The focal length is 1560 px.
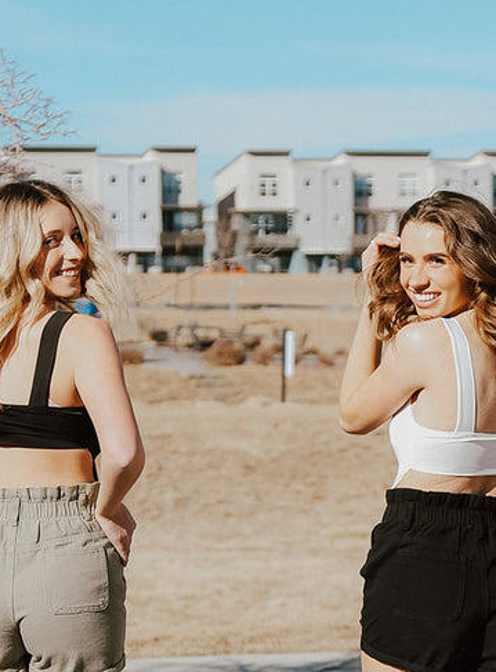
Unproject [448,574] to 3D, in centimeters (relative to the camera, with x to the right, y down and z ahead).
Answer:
(44, 53, 343)

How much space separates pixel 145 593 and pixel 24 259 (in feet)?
44.3

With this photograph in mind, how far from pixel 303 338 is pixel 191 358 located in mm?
3686

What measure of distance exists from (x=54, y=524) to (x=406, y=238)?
1.03 m

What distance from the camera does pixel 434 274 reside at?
11.6 ft

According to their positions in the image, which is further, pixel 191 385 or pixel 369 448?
pixel 191 385

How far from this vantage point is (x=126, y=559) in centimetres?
362

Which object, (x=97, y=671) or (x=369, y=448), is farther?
(x=369, y=448)

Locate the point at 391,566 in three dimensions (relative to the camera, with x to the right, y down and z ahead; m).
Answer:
(0.32, 0.52, 3.48)

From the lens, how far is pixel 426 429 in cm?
349

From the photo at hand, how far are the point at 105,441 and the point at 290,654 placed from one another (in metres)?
7.37

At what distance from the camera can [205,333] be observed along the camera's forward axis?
1991 inches

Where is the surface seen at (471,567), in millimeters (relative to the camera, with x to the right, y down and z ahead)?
(499, 517, 3439)

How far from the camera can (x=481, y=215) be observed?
3.55 meters

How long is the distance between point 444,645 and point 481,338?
69cm

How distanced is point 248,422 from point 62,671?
2827cm

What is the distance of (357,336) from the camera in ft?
12.1

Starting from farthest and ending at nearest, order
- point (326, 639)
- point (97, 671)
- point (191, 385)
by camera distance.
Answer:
point (191, 385) → point (326, 639) → point (97, 671)

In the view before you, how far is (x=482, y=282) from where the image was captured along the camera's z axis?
3519 mm

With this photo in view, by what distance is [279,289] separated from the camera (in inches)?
3037

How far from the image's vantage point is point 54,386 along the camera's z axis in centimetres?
352

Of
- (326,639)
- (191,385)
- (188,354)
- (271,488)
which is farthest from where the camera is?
(188,354)

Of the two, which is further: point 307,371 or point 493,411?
point 307,371
